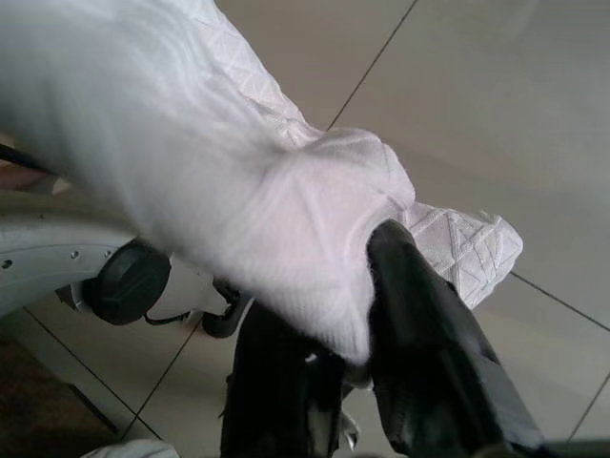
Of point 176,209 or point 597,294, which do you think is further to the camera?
point 597,294

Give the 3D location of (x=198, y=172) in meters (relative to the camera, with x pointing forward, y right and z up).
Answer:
(0.088, -0.024, 0.012)

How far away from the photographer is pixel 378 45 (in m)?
0.668

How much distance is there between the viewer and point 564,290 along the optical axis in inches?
22.40

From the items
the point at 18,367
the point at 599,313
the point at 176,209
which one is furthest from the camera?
the point at 18,367

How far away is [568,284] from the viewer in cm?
56.8

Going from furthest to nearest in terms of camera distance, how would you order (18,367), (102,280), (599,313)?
(18,367) > (599,313) > (102,280)

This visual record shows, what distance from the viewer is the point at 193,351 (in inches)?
28.64

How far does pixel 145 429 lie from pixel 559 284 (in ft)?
2.541

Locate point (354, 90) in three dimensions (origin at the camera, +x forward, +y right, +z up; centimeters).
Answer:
(67.2, 8.5, 23.6)

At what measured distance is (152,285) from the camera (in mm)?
354

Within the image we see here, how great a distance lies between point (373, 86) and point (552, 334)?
1.583ft

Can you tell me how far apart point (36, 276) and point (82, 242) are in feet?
0.119

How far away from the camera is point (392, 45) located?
0.661 meters

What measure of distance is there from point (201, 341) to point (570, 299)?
2.027 feet

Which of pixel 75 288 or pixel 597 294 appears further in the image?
pixel 597 294

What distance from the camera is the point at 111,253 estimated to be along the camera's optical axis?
312 millimetres

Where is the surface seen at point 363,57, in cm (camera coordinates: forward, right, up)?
(67.3, 10.2, 29.3)

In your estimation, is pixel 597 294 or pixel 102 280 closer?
pixel 102 280

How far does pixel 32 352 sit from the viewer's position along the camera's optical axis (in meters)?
0.834

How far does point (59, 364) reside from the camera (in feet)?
2.681

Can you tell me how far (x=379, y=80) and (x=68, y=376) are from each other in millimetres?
859

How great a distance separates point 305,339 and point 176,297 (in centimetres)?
36.5
